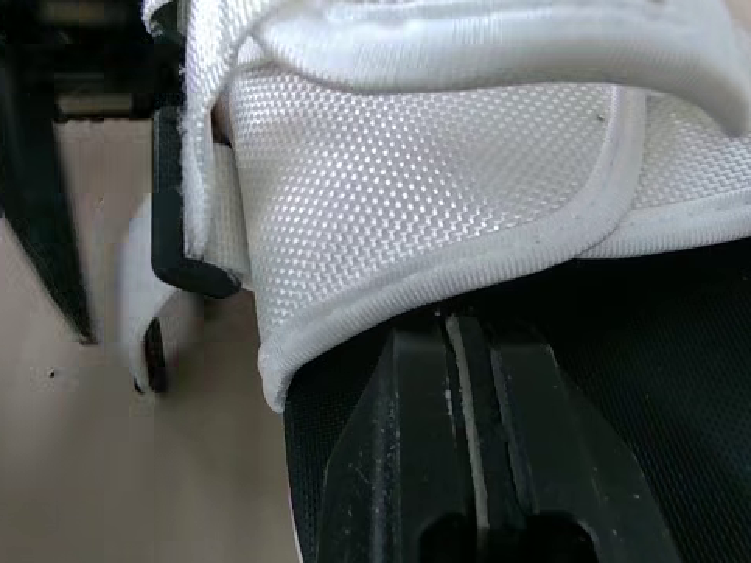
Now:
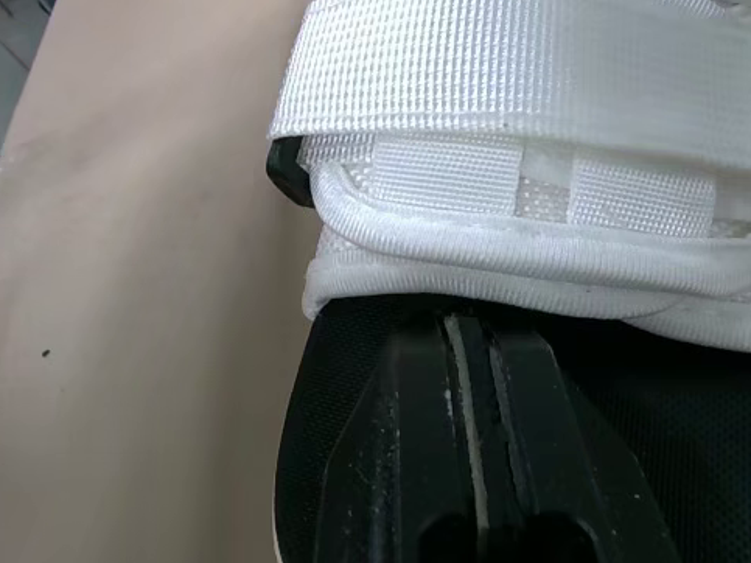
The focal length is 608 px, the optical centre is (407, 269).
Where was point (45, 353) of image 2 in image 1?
[53, 375]
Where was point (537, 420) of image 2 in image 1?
on the gripper
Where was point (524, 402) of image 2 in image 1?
on the gripper
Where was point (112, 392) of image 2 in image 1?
[114, 405]
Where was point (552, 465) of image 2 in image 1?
on the gripper
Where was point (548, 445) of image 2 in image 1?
on the gripper
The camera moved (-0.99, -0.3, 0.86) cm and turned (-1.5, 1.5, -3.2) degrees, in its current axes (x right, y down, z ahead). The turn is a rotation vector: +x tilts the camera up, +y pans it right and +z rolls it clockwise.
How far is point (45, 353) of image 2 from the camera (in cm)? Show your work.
Match in image 1: (53, 375)
Lens distortion: small
Without the rotation = (53, 375) rotated by (1.5, -1.5, 3.2) degrees = (28, 340)
Disparity in x = 28 − 45 = -17 px
Pixels from centre = 28 − 407 = -379 px
Depth = (focal length × move right − pixels from centre × move ahead) ÷ disparity = (608 × (-0.99) − (-379) × 0.86) ÷ (-17) = (-601.92 − (-325.94)) ÷ (-17) = -275.98 ÷ (-17) = 16.2 cm
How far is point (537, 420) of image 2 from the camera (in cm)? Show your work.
Match in image 1: it moves with the camera, so can't triangulate
Estimated depth ≈ 6.4 cm
